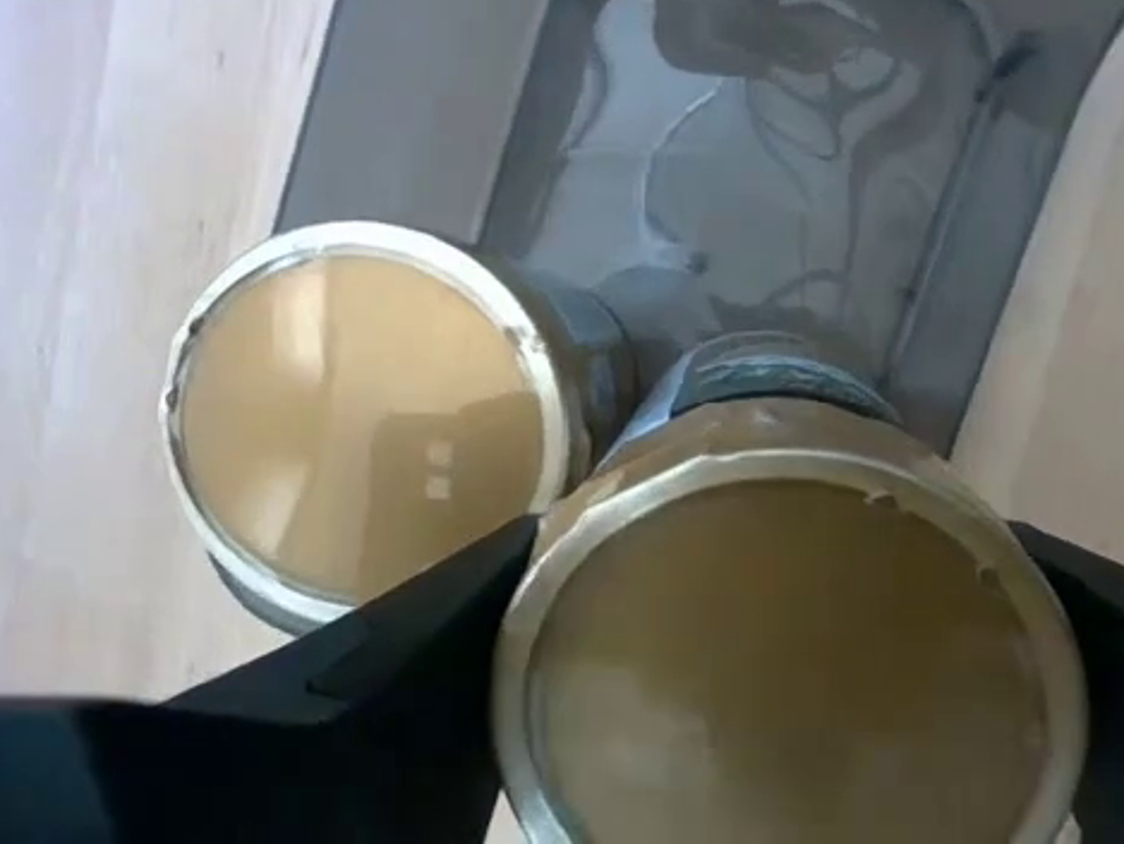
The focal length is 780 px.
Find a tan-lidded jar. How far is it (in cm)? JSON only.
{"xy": [789, 674], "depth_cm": 7.8}
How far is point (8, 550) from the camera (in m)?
0.228
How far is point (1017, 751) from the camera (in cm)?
7.7
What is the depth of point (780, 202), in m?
0.203
